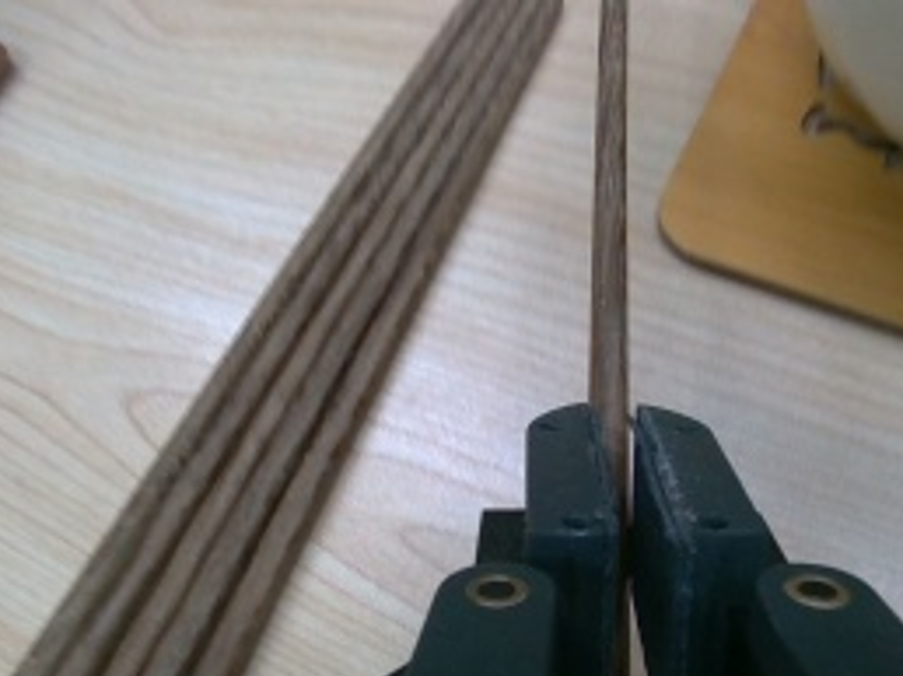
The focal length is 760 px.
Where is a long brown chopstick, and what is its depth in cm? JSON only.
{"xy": [166, 607], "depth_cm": 13.8}
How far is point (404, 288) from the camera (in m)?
0.160
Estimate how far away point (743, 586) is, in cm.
7.4
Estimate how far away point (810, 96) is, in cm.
17.0
